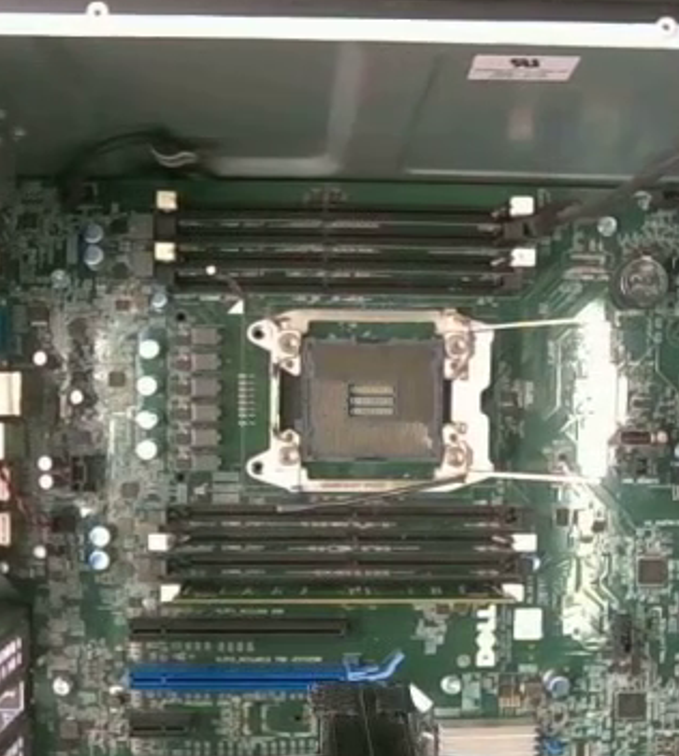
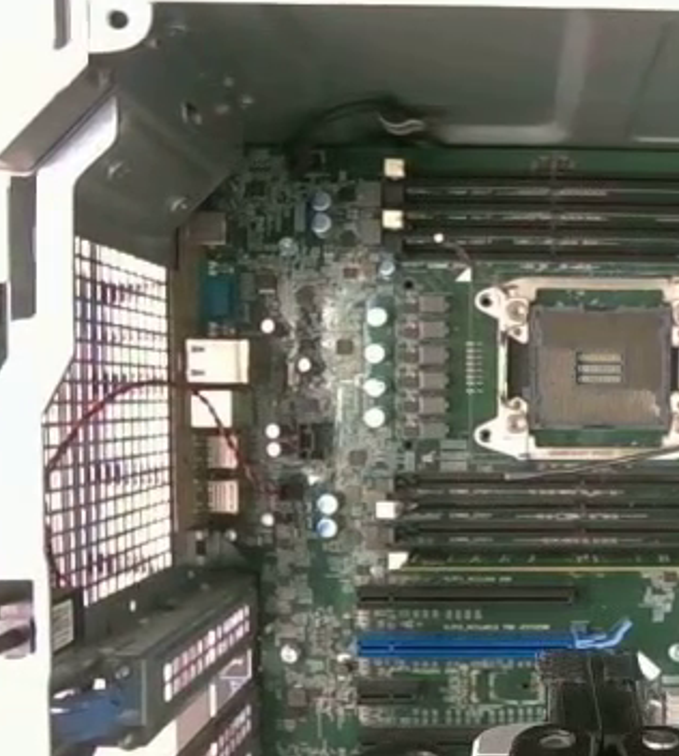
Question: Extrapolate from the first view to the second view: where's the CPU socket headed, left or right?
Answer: Right.

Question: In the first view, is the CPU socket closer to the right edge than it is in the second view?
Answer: No.

